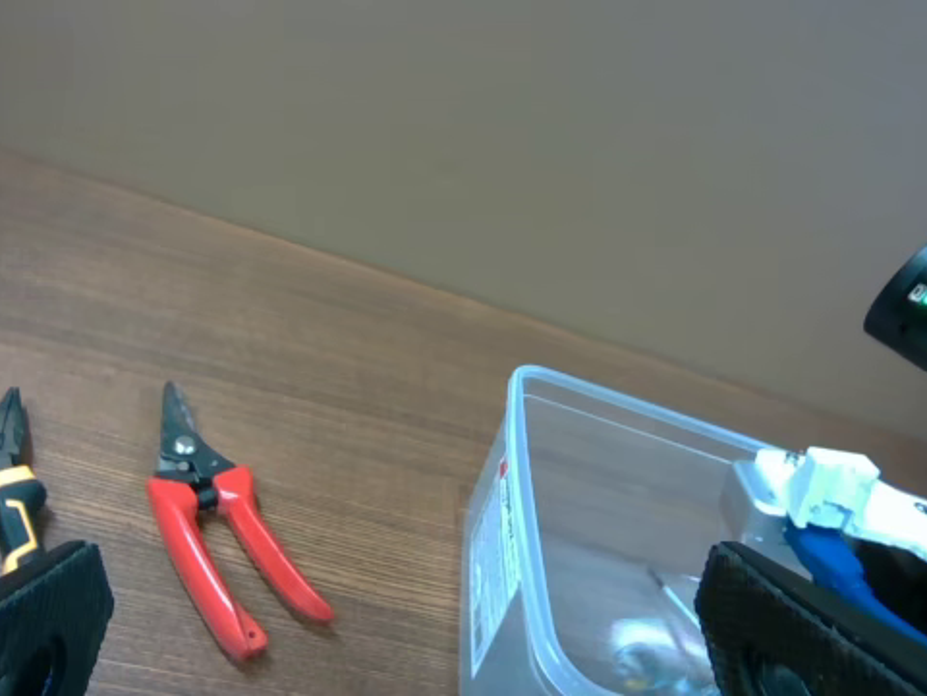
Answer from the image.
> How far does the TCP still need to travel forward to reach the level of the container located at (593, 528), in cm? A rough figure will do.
Looks like 21 cm.
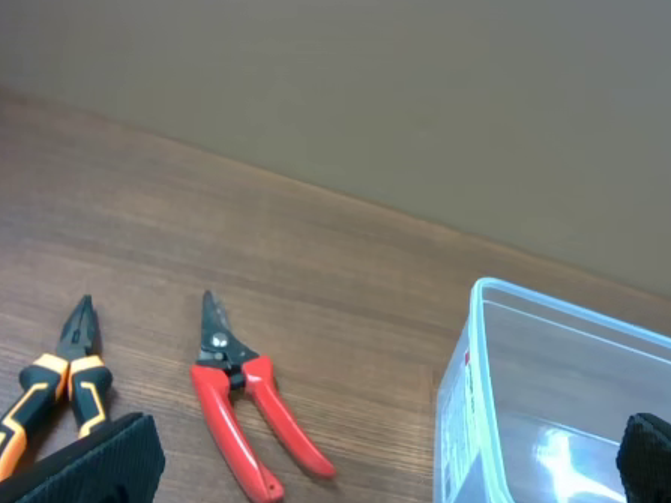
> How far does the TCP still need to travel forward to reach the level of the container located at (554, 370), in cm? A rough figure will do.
Looks like 21 cm.
